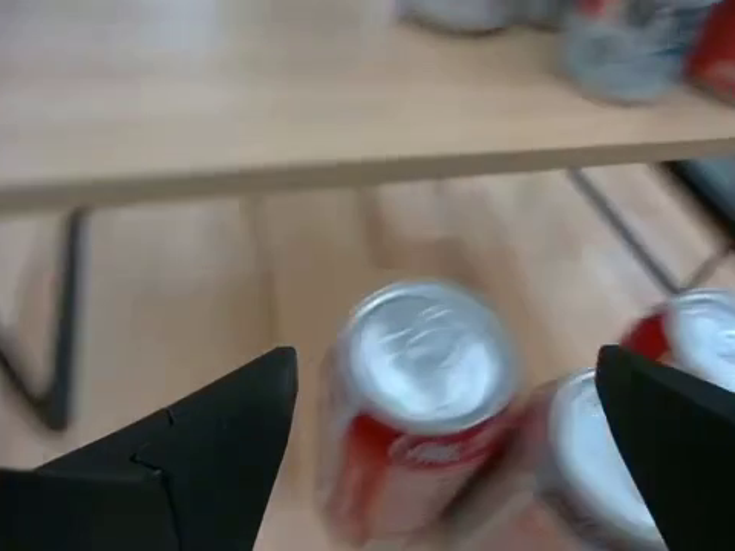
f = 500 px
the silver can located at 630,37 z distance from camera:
21.0 centimetres
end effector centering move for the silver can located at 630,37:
Right by 8.5 centimetres, up by 7.8 centimetres
